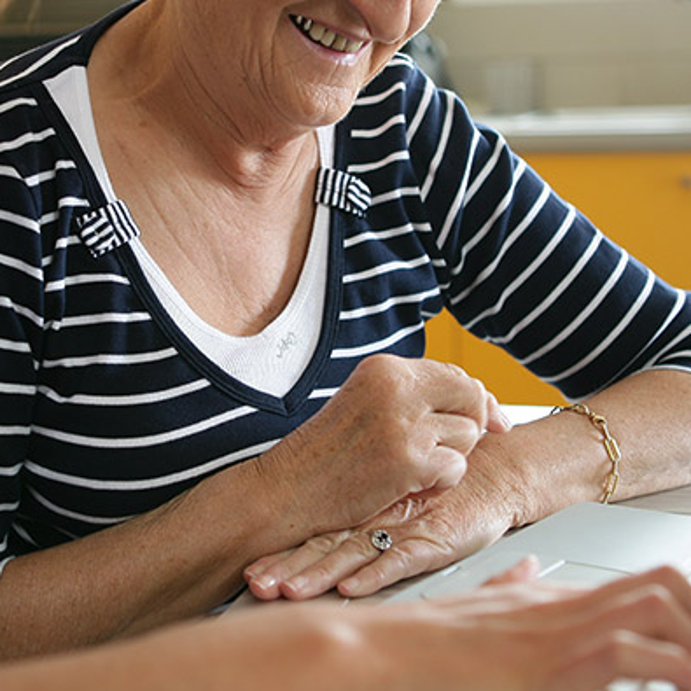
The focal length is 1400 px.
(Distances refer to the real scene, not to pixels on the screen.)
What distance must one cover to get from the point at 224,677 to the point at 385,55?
80 cm

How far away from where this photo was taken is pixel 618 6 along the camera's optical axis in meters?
3.57

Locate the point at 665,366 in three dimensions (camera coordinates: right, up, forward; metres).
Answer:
(0.31, -0.02, 1.36)

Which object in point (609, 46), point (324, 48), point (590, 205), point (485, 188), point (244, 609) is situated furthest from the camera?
point (609, 46)

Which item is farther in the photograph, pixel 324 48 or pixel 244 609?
pixel 324 48

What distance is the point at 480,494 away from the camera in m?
1.08

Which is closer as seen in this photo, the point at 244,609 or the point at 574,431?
the point at 244,609

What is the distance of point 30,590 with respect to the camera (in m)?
0.99

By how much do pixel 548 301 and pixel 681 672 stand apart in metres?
0.80

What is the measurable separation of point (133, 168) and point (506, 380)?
6.30 ft

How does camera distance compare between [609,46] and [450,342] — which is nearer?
[450,342]

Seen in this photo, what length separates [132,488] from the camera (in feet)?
3.70

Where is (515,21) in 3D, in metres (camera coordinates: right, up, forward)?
(0.45, 0.86, 3.68)

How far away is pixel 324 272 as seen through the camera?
128 centimetres

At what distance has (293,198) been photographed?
4.29ft

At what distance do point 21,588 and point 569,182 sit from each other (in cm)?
211

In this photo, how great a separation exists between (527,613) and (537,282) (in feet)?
2.58

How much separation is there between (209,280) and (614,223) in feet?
6.04

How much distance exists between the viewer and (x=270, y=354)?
46.9 inches

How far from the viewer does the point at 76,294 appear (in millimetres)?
1112

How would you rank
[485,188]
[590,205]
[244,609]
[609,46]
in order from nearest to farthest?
1. [244,609]
2. [485,188]
3. [590,205]
4. [609,46]

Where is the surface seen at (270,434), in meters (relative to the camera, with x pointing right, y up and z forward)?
(-0.06, -0.07, 1.17)

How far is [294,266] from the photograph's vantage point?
1272 millimetres
